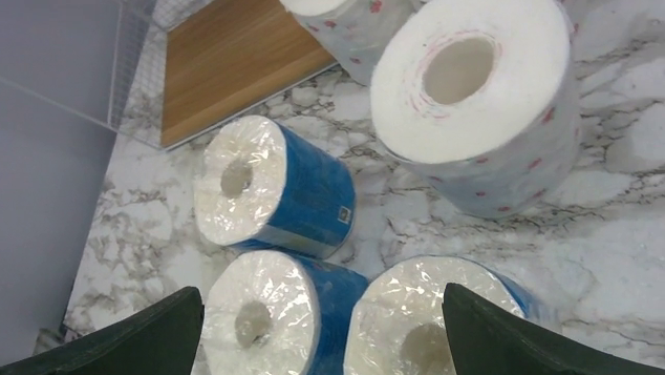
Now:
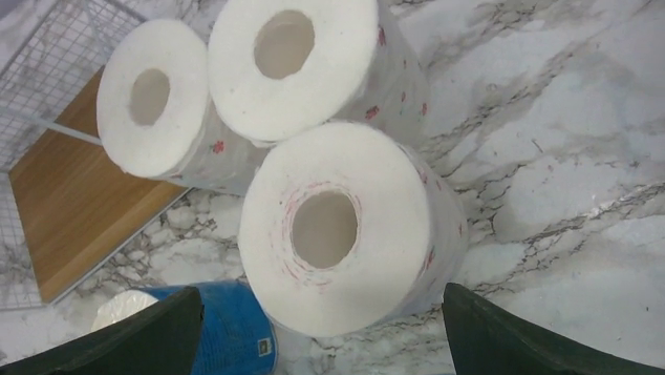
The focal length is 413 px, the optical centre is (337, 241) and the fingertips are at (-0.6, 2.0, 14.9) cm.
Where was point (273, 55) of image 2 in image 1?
out of view
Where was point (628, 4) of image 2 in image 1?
out of view
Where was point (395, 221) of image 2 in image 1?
[529, 69]
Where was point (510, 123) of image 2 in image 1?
[660, 59]
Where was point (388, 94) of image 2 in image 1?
out of view
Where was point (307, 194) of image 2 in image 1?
[452, 40]
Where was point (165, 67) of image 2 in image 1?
out of view
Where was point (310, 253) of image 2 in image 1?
[437, 92]
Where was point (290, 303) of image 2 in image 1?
[404, 131]
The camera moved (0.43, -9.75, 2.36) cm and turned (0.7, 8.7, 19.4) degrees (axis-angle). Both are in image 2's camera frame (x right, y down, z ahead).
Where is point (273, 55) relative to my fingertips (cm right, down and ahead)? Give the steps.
Match in image 1: out of view, so can't triangulate
Estimated depth ≈ 23.5 cm
Right of the camera = (x - centre x) × depth / focal length = (273 - 337) × 23.5 / 413 = -3.6 cm
Down from the camera = (y - centre y) × depth / focal length = (55 - 241) × 23.5 / 413 = -10.6 cm
Offset = (right, down, depth) - fingertips = (-3.6, -10.6, 23.5) - (-0.6, 2.0, 14.9) = (-3.0, -12.6, 8.6) cm
Between the fingers? no
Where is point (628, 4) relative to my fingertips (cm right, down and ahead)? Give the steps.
Match in image 1: out of view, so can't triangulate
Estimated depth ≈ 25.1 cm
Right of the camera ≈ 18.0 cm
Down from the camera ≈ -14.6 cm
Offset = (right, down, depth) - fingertips = (18.0, -14.6, 25.1) - (-0.6, 2.0, 14.9) = (18.6, -16.6, 10.2) cm
Between the fingers? no
